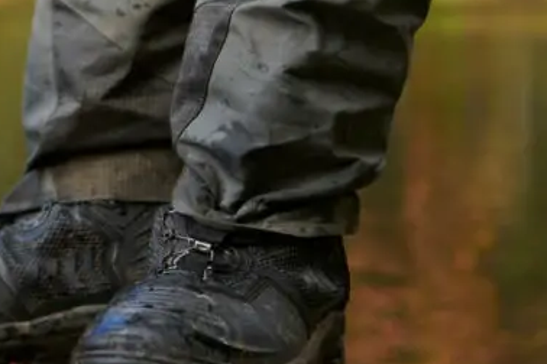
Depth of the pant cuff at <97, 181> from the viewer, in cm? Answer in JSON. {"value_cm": 243.6}
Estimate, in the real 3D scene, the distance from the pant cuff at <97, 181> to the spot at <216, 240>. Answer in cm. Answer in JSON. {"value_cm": 27.2}
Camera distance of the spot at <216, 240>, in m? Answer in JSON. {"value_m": 2.189}
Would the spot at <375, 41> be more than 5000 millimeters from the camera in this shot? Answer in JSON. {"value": false}
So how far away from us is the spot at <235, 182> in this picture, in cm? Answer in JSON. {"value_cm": 217.1}
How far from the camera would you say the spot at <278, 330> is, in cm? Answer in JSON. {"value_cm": 214.8}
